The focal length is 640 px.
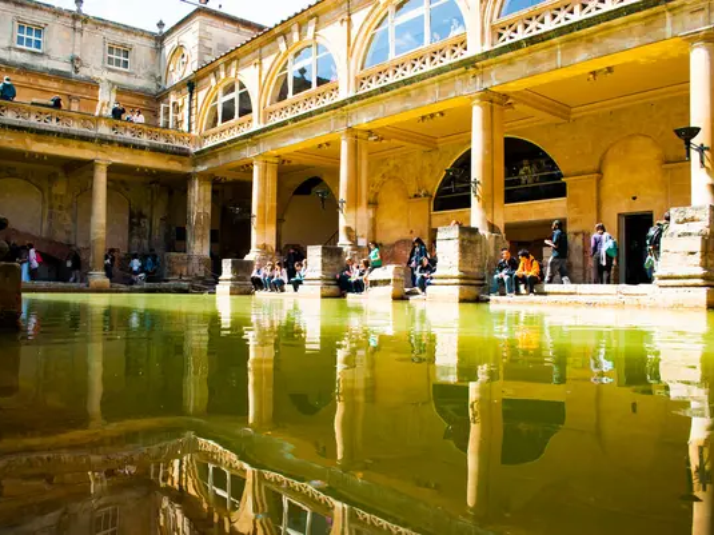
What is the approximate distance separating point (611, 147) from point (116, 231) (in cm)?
2117

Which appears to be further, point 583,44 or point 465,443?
point 583,44

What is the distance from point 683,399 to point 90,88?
3145cm

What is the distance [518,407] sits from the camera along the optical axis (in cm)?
234

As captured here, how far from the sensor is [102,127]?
24351mm

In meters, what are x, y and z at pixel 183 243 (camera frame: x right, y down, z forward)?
(-8.29, -1.15, 30.51)

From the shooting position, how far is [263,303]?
516 inches

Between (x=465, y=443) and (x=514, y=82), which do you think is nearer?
(x=465, y=443)

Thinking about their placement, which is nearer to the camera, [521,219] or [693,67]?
[693,67]

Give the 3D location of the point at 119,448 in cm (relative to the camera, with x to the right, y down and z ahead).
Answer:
(-65, 50, 175)

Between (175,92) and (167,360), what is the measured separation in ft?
91.9

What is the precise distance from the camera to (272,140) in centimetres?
2189

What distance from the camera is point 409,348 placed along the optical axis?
4338 millimetres

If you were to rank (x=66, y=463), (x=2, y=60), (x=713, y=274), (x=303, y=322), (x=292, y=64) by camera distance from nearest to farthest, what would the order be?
1. (x=66, y=463)
2. (x=303, y=322)
3. (x=713, y=274)
4. (x=292, y=64)
5. (x=2, y=60)

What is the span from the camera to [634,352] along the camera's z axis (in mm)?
4157

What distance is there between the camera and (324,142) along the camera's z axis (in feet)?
67.5

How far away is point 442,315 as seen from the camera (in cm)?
862

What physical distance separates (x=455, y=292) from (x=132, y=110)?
2308cm

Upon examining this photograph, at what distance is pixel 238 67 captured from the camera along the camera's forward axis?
79.9 ft

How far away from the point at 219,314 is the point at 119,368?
5.47 metres

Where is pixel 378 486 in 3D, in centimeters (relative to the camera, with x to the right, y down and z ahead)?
(5, 51, 149)

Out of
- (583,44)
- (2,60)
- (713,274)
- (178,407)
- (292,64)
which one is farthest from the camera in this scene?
(2,60)

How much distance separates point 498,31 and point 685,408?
46.4 feet
